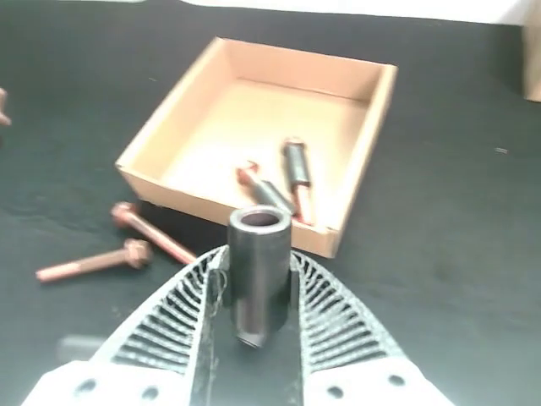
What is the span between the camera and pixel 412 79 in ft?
1.128

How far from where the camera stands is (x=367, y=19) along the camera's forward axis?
0.393 m

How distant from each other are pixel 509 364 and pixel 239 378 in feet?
0.496

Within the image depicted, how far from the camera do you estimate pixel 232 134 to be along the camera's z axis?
0.323m

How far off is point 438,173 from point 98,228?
0.861ft

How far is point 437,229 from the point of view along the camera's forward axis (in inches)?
10.31

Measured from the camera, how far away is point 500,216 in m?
0.261

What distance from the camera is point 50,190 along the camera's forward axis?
0.323m

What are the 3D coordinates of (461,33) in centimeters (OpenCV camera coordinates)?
(18.6, -15.7, 36.8)

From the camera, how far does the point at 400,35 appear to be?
37.6cm

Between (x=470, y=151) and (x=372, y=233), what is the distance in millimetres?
105

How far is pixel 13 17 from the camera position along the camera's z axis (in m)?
0.479

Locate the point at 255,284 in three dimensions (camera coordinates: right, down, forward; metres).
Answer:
(-0.003, 0.026, 0.115)

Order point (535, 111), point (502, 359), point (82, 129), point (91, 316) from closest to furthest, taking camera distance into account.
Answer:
point (502, 359) < point (91, 316) < point (535, 111) < point (82, 129)

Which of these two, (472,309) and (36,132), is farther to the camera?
(36,132)

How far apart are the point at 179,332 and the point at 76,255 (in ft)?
0.758

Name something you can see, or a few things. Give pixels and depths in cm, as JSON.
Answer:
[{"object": "held sleeve", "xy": [259, 279], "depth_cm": 11.4}, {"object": "cardboard box", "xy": [363, 135], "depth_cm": 26.4}]
